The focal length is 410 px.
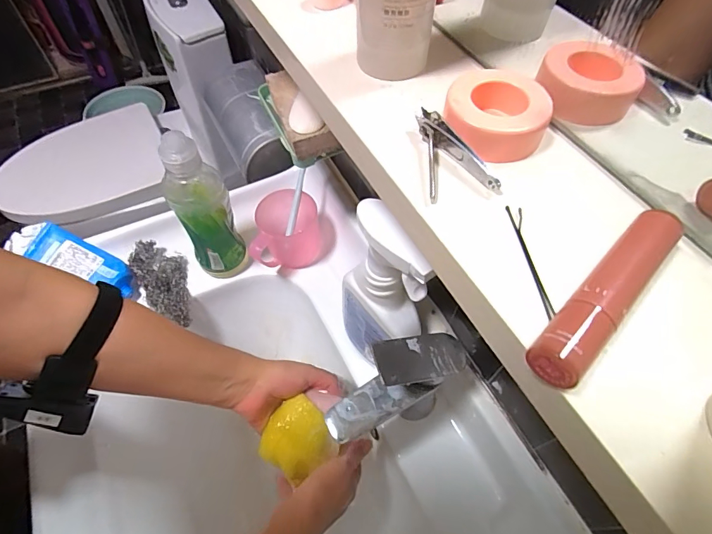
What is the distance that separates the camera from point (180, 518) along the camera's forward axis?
20.79 inches

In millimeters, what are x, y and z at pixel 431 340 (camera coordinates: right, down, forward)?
(71, 69, 385)

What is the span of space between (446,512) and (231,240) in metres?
0.433

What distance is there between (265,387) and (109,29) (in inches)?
89.56

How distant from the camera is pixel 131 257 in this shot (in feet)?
1.989

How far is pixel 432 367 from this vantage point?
1.207 ft

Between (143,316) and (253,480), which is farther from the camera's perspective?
(253,480)

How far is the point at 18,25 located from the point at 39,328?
228.7 cm

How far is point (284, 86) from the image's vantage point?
0.480 m

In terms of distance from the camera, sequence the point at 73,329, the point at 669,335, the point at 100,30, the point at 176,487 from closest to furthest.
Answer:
1. the point at 669,335
2. the point at 73,329
3. the point at 176,487
4. the point at 100,30

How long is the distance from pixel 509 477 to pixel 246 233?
1.591 feet

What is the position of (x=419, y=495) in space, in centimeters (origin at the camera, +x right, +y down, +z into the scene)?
(7.4, 26.7, 48.0)

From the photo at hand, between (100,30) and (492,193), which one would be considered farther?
(100,30)

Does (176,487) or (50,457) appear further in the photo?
(176,487)

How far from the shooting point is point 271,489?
2.012 feet

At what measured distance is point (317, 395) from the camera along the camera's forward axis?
0.460 meters

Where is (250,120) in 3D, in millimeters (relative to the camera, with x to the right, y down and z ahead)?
(-183, -256, 716)

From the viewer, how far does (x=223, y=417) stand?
0.638m

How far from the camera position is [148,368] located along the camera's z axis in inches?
14.23

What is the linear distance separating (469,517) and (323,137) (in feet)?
1.462

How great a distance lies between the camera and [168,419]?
1.919 feet

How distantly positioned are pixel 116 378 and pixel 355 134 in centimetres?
29.5

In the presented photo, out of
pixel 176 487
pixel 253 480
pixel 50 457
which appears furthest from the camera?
pixel 253 480
